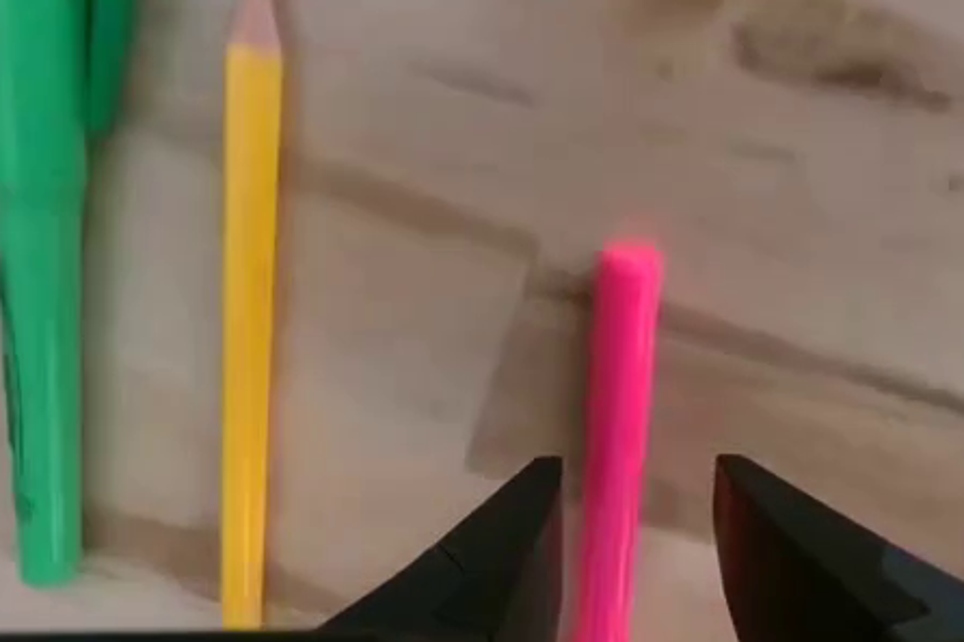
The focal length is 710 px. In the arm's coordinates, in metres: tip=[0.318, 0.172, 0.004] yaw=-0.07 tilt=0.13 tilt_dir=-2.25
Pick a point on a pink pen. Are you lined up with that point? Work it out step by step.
Pink pen: at (623, 409)
Where the gripper would land: (648, 456)
Error right in the image ~ -0.005 m
Error up in the image ~ 0.009 m
Image right, in the arm's axes = (cos(yaw), sin(yaw)) = (cos(-0.07), sin(-0.07)) = (0.998, -0.070)
Image up, in the arm's axes = (-sin(yaw), cos(yaw)) = (0.070, 0.998)
Move = error right * image right + error up * image up = -0.005 * (0.998, -0.070) + 0.009 * (0.070, 0.998) = (-0.004, 0.009) m
Goal = tip + move = (0.318, 0.172) + (-0.004, 0.009) = (0.314, 0.181) m
Length of the move = sqrt((-0.004)**2 + 0.009**2) = 0.010 m
Lined up (within 0.02 m)? 0.010 < 0.02, so yes
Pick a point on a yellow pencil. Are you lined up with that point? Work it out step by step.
Yellow pencil: at (249, 299)
Where the gripper would land: (648, 456)
Error right in the image ~ -0.061 m
Error up in the image ~ 0.027 m
Image right, in the arm's axes = (cos(yaw), sin(yaw)) = (cos(-0.07), sin(-0.07)) = (0.998, -0.070)
Image up, in the arm's axes = (-sin(yaw), cos(yaw)) = (0.070, 0.998)
Move = error right * image right + error up * image up = -0.061 * (0.998, -0.070) + 0.027 * (0.070, 0.998) = (-0.059, 0.031) m
Goal = tip + move = (0.318, 0.172) + (-0.059, 0.031) = (0.259, 0.203) m
Length of the move = sqrt((-0.059)**2 + 0.031**2) = 0.067 m
Lined up (within 0.02 m)? 0.067 >= 0.02, so no
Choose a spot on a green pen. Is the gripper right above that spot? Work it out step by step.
Green pen: at (29, 258)
Where the gripper would land: (648, 456)
Error right in the image ~ -0.089 m
Error up in the image ~ 0.035 m
Image right, in the arm's axes = (cos(yaw), sin(yaw)) = (cos(-0.07), sin(-0.07)) = (0.998, -0.070)
Image up, in the arm's axes = (-sin(yaw), cos(yaw)) = (0.070, 0.998)
Move = error right * image right + error up * image up = -0.089 * (0.998, -0.070) + 0.035 * (0.070, 0.998) = (-0.086, 0.041) m
Goal = tip + move = (0.318, 0.172) + (-0.086, 0.041) = (0.232, 0.213) m
Length of the move = sqrt((-0.086)**2 + 0.041**2) = 0.095 m
Lined up (within 0.02 m)? 0.095 >= 0.02, so no
